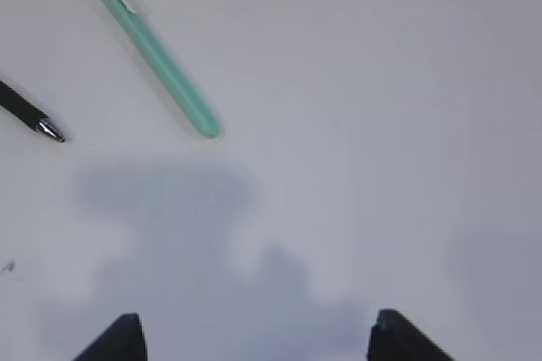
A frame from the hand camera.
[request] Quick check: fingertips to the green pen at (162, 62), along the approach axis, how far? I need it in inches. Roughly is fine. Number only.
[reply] 9
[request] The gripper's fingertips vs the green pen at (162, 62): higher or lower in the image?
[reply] lower
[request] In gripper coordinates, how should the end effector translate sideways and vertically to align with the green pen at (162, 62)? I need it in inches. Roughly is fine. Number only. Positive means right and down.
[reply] [-2, -1]
